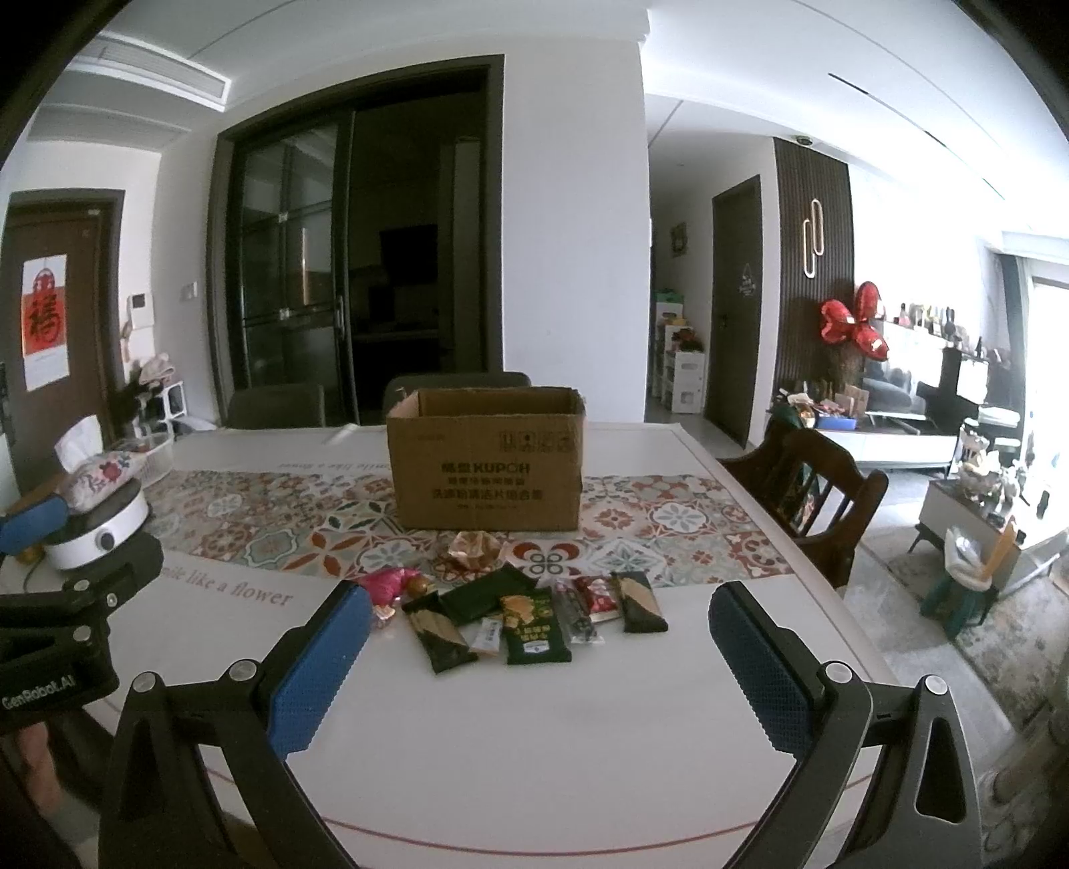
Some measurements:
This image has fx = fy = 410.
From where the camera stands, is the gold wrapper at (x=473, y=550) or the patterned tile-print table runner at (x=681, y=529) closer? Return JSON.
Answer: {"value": "gold wrapper"}
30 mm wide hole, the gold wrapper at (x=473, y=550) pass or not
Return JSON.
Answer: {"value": false}
